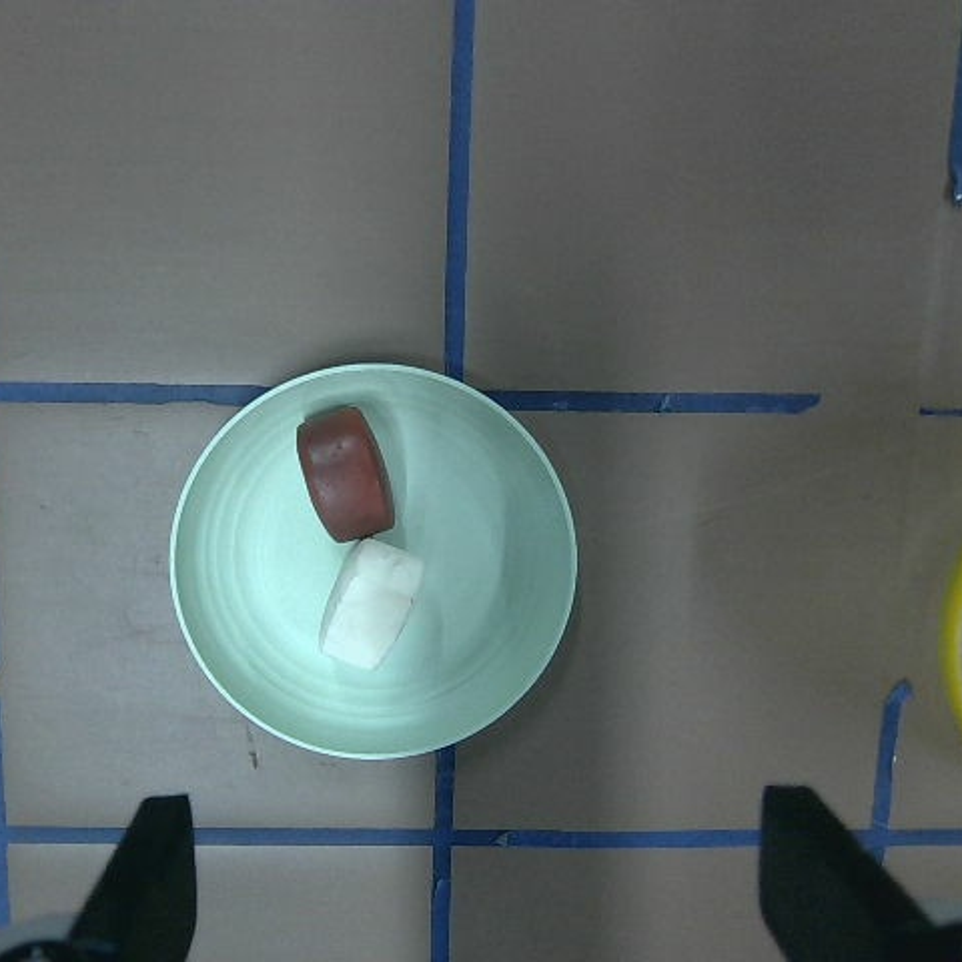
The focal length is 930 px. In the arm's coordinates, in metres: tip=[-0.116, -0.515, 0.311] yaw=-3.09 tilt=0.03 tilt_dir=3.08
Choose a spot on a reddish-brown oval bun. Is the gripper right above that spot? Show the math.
Reddish-brown oval bun: pixel (347, 471)
Spot straight below the gripper: (409, 525)
Error right in the image ≈ -0.029 m
Error up in the image ≈ 0.033 m
Image right, in the arm's axes = (cos(yaw), sin(yaw)) = (cos(-3.09), sin(-3.09)) = (-0.999, -0.052)
Image up, in the arm's axes = (-sin(yaw), cos(yaw)) = (0.052, -0.999)
Move = error right × image right + error up × image up = -0.029 × (-0.999, -0.052) + 0.033 × (0.052, -0.999) = (0.031, -0.031) m
Target = tip + move = (-0.116, -0.515) + (0.031, -0.031) = (-0.085, -0.546) m
Length of the move = √(0.031² + (-0.031)²) = 0.044 m
Lined up (within 0.02 m)? 0.044 ≥ 0.02, so no
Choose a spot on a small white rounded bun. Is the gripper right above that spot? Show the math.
Small white rounded bun: pixel (369, 604)
Spot straight below the gripper: (409, 525)
Error right in the image ≈ -0.021 m
Error up in the image ≈ -0.029 m
Image right, in the arm's axes = (cos(yaw), sin(yaw)) = (cos(-3.09), sin(-3.09)) = (-0.999, -0.052)
Image up, in the arm's axes = (-sin(yaw), cos(yaw)) = (0.052, -0.999)
Move = error right × image right + error up × image up = -0.021 × (-0.999, -0.052) + (-0.029) × (0.052, -0.999) = (0.019, 0.030) m
Target = tip + move = (-0.116, -0.515) + (0.019, 0.030) = (-0.097, -0.485) m
Length of the move = √(0.019² + 0.030²) = 0.036 m
Lined up (within 0.02 m)? 0.036 ≥ 0.02, so no
